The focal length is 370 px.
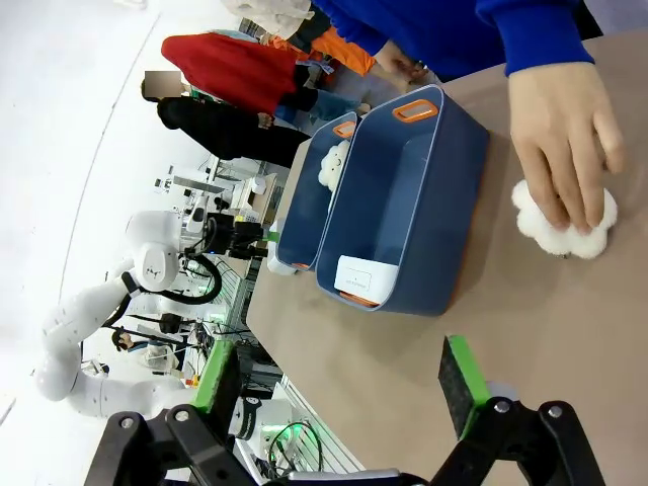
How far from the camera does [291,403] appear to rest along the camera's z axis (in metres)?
1.05

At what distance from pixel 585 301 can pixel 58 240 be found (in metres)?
5.01

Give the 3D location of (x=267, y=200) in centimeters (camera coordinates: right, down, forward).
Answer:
(-32.4, -27.9, 206.0)

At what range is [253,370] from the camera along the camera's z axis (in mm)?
2640

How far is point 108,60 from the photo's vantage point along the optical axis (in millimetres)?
3802

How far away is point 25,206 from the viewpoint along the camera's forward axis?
11.558ft

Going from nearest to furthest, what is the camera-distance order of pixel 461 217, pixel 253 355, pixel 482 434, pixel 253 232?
1. pixel 482 434
2. pixel 461 217
3. pixel 253 232
4. pixel 253 355

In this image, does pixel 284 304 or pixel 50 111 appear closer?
pixel 284 304

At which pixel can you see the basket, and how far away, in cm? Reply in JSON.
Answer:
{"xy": [446, 192], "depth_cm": 38.5}

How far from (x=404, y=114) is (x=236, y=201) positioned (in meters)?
2.06

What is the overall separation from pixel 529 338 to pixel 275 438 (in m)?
0.88

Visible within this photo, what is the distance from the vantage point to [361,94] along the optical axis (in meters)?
2.84

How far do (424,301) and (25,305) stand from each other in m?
5.13

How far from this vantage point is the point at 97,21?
11.862 feet

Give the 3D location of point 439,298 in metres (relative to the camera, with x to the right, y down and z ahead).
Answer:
(0.133, 0.055, 0.406)

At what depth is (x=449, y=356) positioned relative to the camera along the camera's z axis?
0.12 metres

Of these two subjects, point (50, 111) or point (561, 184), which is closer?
point (561, 184)

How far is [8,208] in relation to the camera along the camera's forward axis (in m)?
3.40

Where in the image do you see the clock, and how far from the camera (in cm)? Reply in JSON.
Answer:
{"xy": [365, 275], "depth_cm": 44.6}
